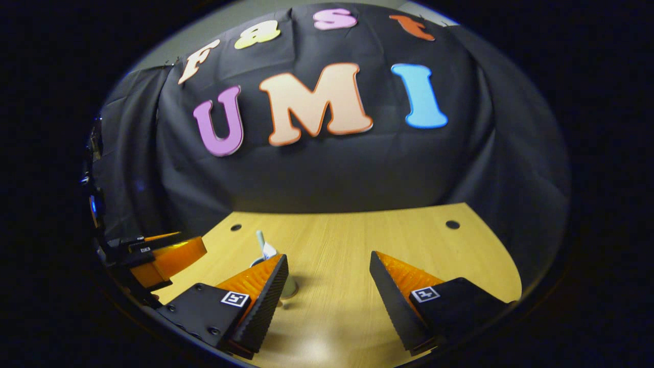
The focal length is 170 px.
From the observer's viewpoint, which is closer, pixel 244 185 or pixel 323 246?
pixel 323 246

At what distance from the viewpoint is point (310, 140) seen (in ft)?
1.857

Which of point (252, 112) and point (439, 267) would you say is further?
point (252, 112)

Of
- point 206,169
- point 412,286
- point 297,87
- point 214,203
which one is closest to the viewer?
point 412,286

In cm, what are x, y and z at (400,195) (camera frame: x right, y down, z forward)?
(28.5, 3.2, 59.7)

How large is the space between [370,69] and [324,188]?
1.828ft

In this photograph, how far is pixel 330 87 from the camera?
18.64 inches

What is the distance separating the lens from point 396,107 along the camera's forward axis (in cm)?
46.8

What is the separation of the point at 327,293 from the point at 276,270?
0.967 feet

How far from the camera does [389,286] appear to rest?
3.50 inches

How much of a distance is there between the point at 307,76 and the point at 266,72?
176 mm

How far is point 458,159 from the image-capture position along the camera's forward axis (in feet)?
1.624

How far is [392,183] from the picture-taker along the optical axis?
58.2 cm

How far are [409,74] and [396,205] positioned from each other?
23.36 inches

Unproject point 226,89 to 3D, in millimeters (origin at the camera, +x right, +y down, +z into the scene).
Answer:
(-420, -465, 464)

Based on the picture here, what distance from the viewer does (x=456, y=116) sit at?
427 mm

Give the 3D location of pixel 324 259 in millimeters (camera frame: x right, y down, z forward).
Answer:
(-9, 232, 431)

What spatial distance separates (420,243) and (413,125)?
0.443 m

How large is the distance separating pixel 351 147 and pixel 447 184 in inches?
17.29

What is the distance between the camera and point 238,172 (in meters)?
0.646

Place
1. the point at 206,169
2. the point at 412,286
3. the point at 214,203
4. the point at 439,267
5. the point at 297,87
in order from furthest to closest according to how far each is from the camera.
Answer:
the point at 214,203 > the point at 206,169 > the point at 297,87 > the point at 439,267 > the point at 412,286

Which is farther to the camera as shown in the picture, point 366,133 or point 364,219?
point 364,219

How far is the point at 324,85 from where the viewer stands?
47.2cm
